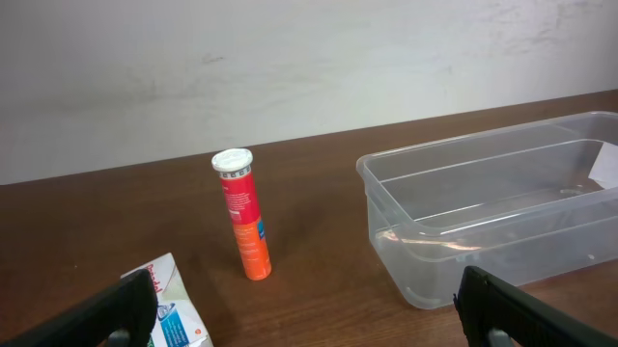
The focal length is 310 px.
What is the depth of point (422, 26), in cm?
58.4
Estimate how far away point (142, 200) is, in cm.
48.7
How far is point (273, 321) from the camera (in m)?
0.282
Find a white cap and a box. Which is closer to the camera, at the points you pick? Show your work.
White cap: at (233, 159), depth ≈ 26.6 cm
Box: at (494, 200), depth ≈ 39.4 cm
Comparison: 26.6 < 39.4
Answer: white cap
